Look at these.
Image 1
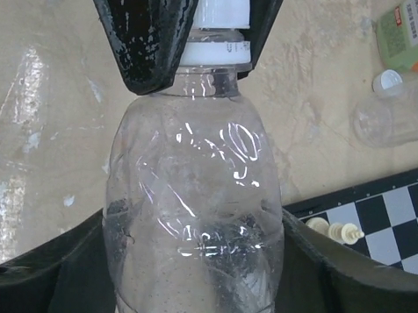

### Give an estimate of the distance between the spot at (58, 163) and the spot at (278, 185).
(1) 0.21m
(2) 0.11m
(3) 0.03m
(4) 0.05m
1

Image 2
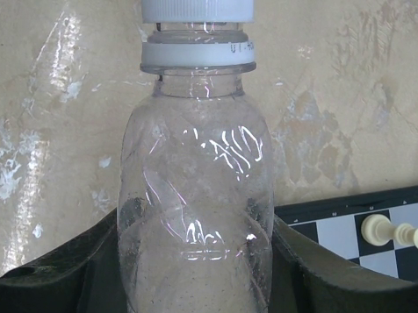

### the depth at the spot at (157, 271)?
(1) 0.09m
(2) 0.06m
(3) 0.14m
1

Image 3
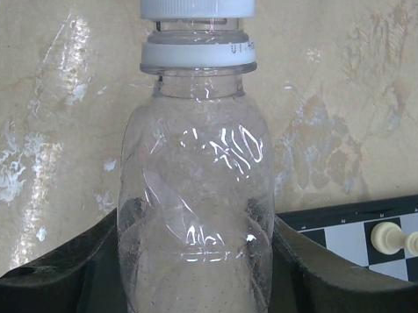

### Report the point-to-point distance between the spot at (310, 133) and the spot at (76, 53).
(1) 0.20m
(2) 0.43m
1

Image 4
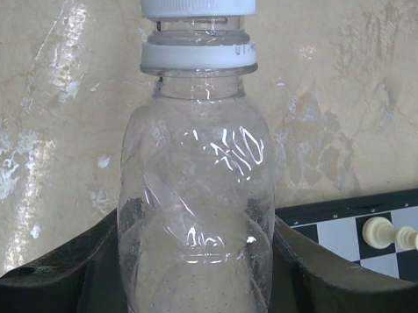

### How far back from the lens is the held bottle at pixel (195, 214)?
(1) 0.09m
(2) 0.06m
1

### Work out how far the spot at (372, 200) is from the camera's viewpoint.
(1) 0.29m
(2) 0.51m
1

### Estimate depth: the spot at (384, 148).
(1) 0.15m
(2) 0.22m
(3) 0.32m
3

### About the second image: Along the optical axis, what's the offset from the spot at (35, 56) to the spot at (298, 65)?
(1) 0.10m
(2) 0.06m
2

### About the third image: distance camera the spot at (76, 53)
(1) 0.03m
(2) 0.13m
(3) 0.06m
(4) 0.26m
4

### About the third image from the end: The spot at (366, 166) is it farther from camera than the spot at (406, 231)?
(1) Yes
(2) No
1

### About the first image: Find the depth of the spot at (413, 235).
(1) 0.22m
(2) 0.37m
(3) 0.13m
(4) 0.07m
2

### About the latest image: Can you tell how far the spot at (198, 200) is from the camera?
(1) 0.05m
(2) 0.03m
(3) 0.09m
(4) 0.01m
3

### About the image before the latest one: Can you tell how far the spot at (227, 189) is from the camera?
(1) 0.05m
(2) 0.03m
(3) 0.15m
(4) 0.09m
4

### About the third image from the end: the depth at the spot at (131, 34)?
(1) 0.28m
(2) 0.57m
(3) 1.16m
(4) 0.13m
1

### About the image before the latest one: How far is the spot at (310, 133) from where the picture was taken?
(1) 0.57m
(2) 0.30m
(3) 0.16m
2

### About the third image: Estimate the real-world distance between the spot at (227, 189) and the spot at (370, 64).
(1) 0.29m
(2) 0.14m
1

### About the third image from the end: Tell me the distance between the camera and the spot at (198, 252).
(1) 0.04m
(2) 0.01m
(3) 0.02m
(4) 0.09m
4

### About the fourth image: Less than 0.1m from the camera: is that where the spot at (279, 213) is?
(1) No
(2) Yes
1

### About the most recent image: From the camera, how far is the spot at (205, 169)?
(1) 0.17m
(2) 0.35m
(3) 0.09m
3

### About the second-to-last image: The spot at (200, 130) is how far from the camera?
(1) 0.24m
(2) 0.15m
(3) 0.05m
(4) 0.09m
4

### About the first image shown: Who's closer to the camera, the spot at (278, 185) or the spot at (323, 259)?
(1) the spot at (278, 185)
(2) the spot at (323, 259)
2

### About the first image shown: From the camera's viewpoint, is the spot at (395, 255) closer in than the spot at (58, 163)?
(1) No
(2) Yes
1

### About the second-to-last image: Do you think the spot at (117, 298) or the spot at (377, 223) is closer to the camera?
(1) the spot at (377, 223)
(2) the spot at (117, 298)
2

